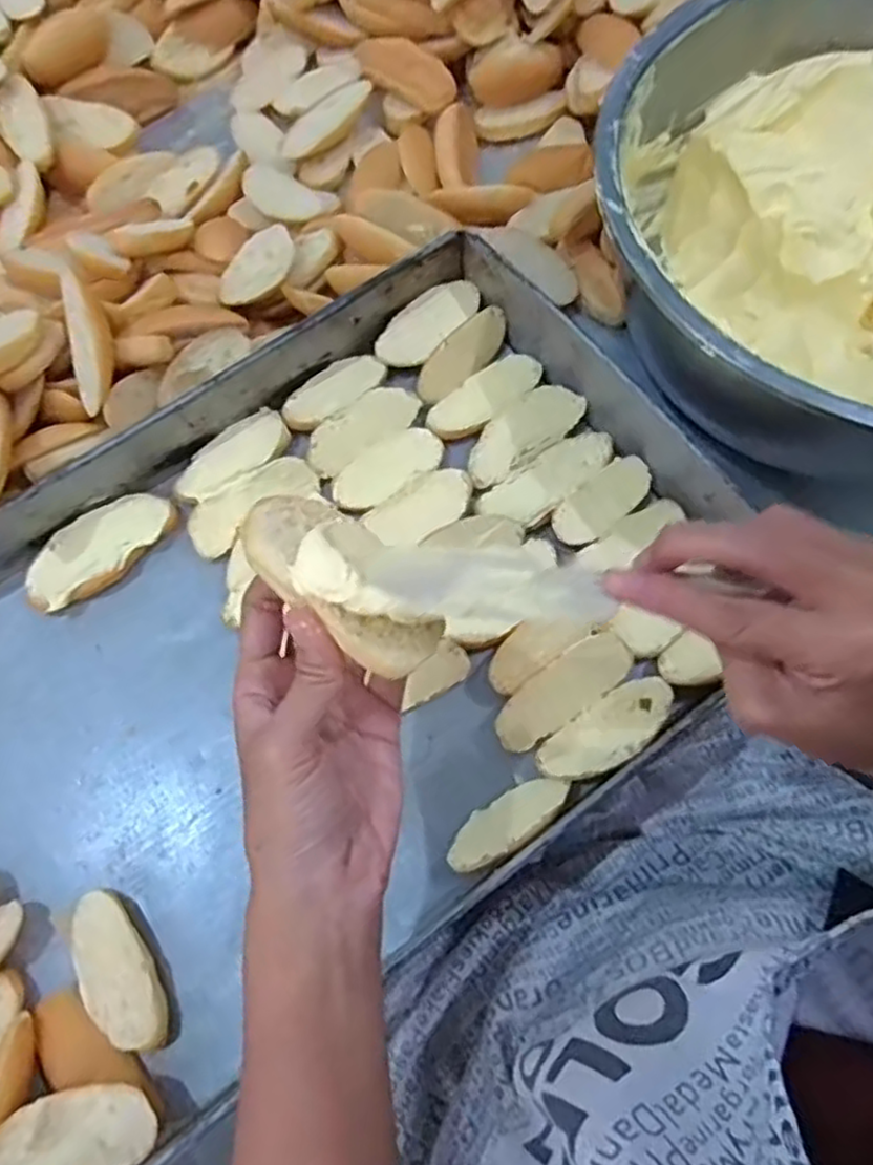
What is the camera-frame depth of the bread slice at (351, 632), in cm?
28.8
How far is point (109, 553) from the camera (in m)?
0.51
